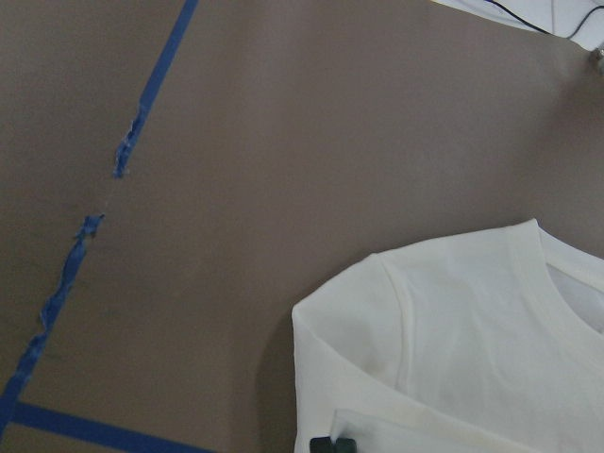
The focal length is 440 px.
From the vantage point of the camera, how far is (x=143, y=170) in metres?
0.299

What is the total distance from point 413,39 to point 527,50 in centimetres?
11.2

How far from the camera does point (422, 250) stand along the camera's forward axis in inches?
12.13

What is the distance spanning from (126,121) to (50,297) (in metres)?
0.131

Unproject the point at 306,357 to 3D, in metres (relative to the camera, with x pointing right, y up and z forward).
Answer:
(0.002, -0.071, 0.242)

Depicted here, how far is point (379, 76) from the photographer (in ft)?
1.199

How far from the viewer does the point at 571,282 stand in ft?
1.049

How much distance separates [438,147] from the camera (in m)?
0.348

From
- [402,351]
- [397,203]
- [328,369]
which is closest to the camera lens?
[328,369]

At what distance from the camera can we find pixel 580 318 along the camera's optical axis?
12.20 inches

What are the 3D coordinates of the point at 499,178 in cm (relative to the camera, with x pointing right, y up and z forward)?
(15.5, 4.0, 34.6)

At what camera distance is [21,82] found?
309 mm

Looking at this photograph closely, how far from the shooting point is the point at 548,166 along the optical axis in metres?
0.359

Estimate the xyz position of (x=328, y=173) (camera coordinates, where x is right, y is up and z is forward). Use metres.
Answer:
(0.019, 0.041, 0.322)

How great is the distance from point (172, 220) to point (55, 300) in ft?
0.271

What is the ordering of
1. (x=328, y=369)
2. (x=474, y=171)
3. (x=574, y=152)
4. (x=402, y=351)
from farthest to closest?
(x=574, y=152)
(x=474, y=171)
(x=402, y=351)
(x=328, y=369)

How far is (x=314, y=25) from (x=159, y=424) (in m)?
0.324

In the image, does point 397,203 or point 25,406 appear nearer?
point 25,406

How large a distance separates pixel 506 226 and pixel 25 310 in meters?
0.326

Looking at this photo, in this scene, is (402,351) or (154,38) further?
(154,38)

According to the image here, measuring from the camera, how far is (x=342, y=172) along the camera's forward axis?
32.4cm

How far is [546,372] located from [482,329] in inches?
1.97

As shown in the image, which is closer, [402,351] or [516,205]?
[402,351]
